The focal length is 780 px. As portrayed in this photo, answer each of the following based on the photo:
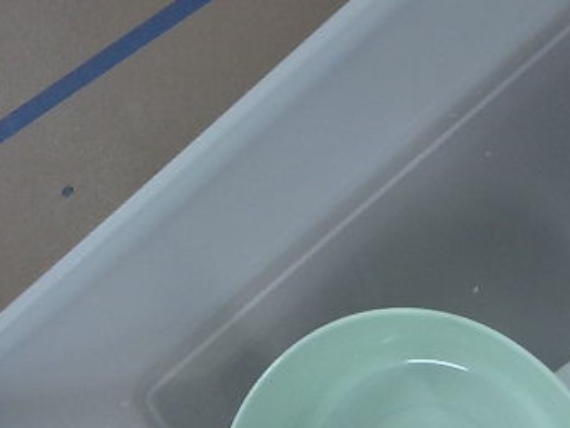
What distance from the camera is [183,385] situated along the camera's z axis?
364mm

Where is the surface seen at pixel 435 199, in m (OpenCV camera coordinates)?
(0.066, -0.006, 0.341)

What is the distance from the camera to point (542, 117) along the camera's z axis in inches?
13.07

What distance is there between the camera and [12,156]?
457 mm

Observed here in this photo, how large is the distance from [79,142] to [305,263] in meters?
0.16

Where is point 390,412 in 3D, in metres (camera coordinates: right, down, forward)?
(0.039, 0.072, 0.290)

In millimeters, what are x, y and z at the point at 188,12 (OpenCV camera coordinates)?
(-55, -114, 434)

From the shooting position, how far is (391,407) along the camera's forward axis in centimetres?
29.0

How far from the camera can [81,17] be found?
460 millimetres

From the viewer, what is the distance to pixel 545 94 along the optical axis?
1.093 ft

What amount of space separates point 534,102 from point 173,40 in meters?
0.20

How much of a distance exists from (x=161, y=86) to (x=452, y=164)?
0.575 feet

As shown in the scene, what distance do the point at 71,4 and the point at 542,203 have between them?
30.0 centimetres

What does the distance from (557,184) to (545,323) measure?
0.192 ft

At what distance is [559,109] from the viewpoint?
33.0cm

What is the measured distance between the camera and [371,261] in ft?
1.13

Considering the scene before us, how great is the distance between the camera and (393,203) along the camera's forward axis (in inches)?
13.65

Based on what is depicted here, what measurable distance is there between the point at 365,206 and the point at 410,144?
1.36 inches
